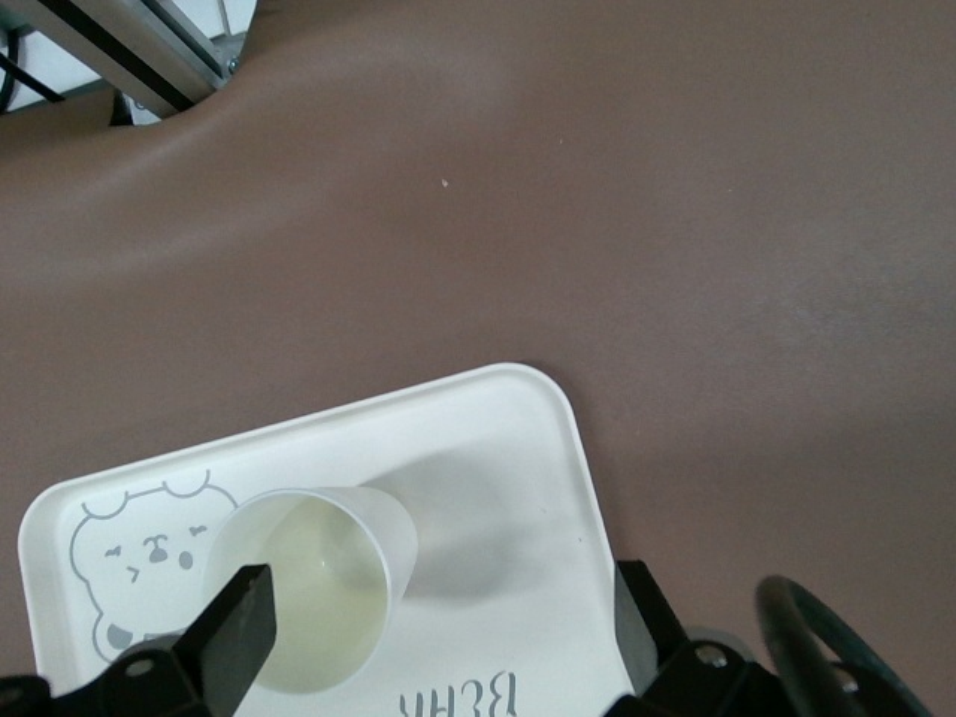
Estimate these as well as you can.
In the wrist image, what vertical offset does the tray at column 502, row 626 have from the end effector's pointing axis?
down by 0.086 metres

Estimate the distance between the fingertips and the cup.
0.149 metres

For alignment with the tray, would you move the gripper left or right?
right

